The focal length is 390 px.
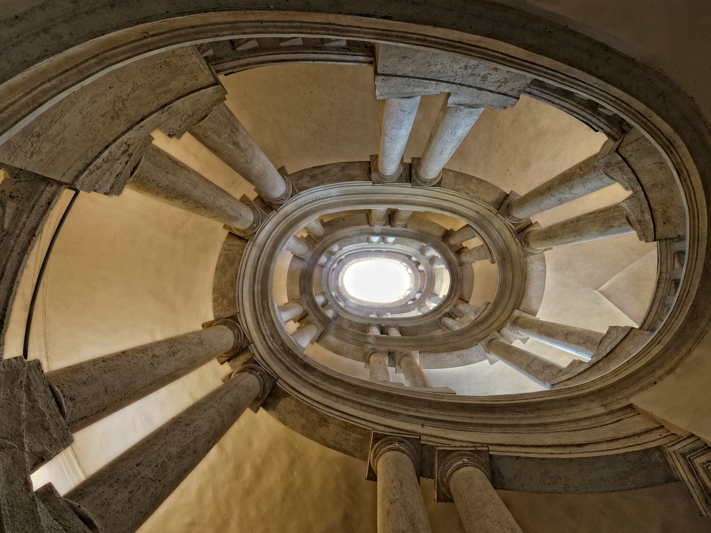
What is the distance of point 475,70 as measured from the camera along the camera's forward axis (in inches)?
139

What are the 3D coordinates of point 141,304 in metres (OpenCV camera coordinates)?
(-3.89, 0.69, 6.75)

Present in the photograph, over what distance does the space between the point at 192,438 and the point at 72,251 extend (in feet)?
12.8

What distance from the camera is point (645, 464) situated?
4.11 meters

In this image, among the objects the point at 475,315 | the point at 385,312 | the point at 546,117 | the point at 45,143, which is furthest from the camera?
the point at 385,312

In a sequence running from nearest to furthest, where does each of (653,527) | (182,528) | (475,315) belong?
1. (653,527)
2. (182,528)
3. (475,315)

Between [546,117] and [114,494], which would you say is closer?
[114,494]

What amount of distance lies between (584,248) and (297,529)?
882 centimetres

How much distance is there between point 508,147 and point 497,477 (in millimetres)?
5895

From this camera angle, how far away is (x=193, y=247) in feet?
23.3

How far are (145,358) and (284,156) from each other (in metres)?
4.64

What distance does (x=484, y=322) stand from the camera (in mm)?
10536

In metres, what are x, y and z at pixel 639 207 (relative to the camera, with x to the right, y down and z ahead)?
(3.23, -0.67, 4.81)

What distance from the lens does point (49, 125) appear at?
2575 mm

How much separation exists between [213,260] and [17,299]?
2.98 metres

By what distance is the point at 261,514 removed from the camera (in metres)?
5.77

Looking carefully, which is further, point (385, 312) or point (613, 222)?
point (385, 312)

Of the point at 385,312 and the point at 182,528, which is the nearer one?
the point at 182,528

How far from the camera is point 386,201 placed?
27.7 ft

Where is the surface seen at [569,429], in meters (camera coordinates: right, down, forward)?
(2.45, 1.89, 4.78)

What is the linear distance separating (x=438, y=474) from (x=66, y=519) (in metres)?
3.64

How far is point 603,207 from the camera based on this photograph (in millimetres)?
7373

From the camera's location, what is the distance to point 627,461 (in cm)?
416
